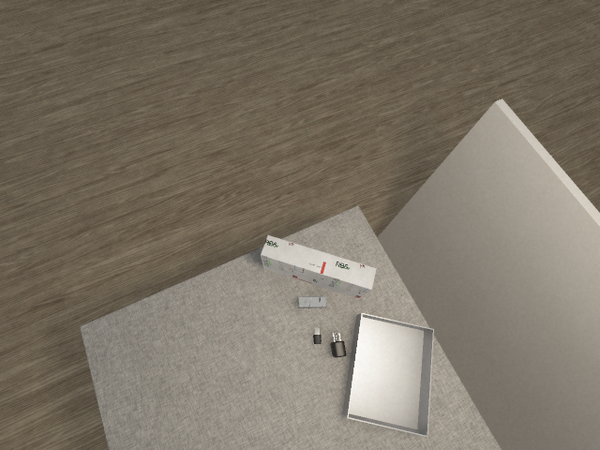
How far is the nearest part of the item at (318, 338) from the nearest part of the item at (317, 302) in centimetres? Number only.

4.3

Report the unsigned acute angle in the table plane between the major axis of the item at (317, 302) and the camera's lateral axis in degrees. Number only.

1

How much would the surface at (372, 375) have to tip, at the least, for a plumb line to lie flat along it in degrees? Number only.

90

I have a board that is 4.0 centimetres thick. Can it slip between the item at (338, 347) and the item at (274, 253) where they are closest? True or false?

true

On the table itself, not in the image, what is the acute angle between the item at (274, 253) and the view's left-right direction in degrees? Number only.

17

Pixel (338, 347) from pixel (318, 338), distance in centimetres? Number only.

5.1

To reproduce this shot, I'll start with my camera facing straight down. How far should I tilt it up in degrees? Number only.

21

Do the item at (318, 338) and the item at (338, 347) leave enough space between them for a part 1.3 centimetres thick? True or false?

true

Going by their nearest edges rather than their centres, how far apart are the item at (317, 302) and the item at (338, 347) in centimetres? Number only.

5.7

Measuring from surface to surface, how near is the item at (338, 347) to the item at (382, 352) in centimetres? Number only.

1.6

